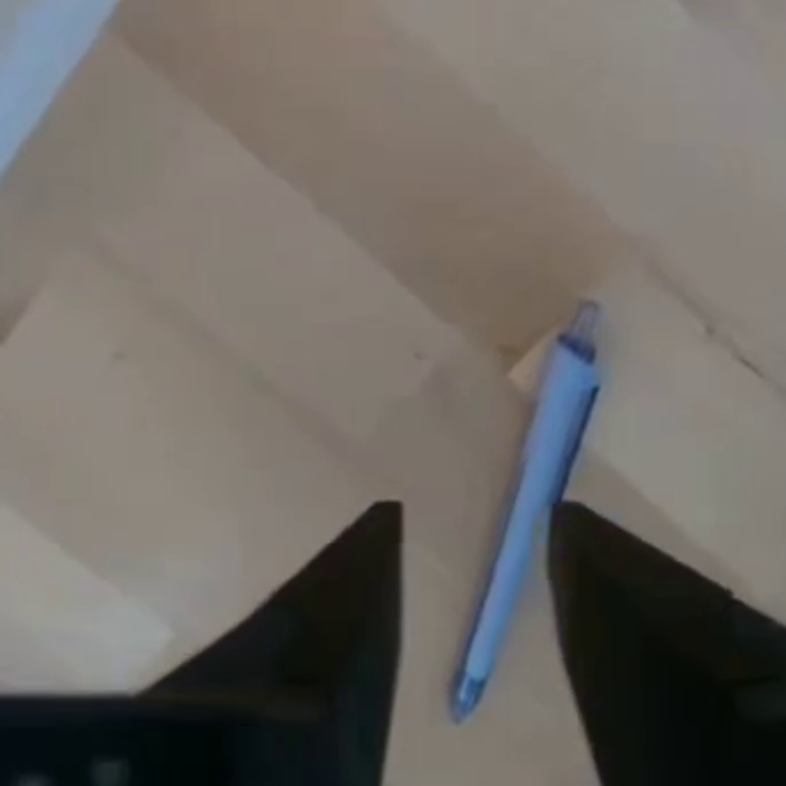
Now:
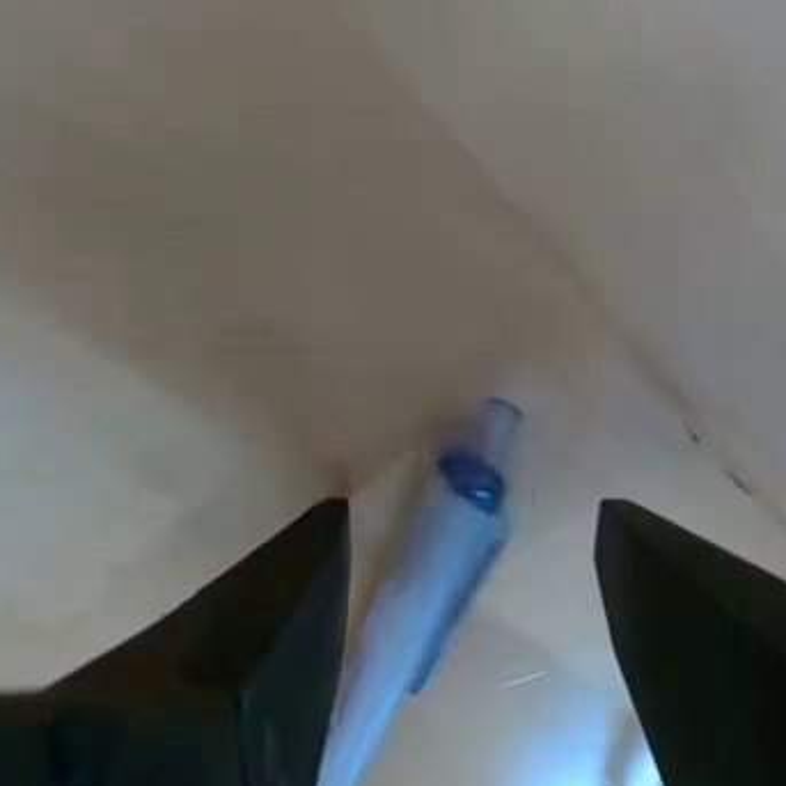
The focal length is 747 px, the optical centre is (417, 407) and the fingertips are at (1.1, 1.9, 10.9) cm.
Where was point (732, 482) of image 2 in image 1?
[741, 363]
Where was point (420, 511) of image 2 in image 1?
[549, 375]
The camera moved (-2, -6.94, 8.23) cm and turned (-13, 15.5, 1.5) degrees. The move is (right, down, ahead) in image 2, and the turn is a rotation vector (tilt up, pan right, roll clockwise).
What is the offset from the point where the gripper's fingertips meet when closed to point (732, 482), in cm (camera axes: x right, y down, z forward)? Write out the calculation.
Match in image 1: (741, 363)
Lens distortion: small
With the camera's turn undone = (741, 363) rotated by (13, -15.5, -1.5) degrees = (525, 191)
Disparity in y = 191 - 482 = -291 px
Pixels from centre = 191 - 407 = -216 px
Depth = (focal length · move down - pixels from centre · move ahead) / disparity = (747 · (-6.94) - (-216) · 8.23) / (-291) = (-5184.18 - (-1777.68)) / (-291) = -3406.5 / (-291) = 11.7 cm
Right of the camera = (x - centre x) · depth / focal length = (732 - 417) · 11.7 / 747 = 4.9 cm
Down from the camera = (y - centre y) · depth / focal length = (482 - 407) · 11.7 / 747 = 1.2 cm
From the fingertips = (right, down, depth) - fingertips = (4.9, 1.2, 11.7) - (1.1, 1.9, 10.9) = (3.8, -0.7, 0.8) cm
Between the fingers? maybe
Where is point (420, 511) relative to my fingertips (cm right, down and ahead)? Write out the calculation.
Match in image 1: (549, 375)
Lens distortion: small
With the camera's turn undone = (549, 375) rotated by (13, -15.5, -1.5) degrees = (342, 200)
Disparity in y = 200 - 511 = -311 px
Pixels from centre = 200 - 407 = -207 px
Depth = (focal length · move down - pixels from centre · move ahead) / disparity = (747 · (-6.94) - (-207) · 8.23) / (-311) = (-5184.18 - (-1703.61)) / (-311) = -3480.57 / (-311) = 11.2 cm
Right of the camera = (x - centre x) · depth / focal length = (420 - 417) · 11.2 / 747 = 0.0 cm
Down from the camera = (y - centre y) · depth / focal length = (511 - 407) · 11.2 / 747 = 1.6 cm
From the fingertips = (right, down, depth) - fingertips = (0.0, 1.6, 11.2) - (1.1, 1.9, 10.9) = (-1.1, -0.3, 0.3) cm
Between the fingers? yes
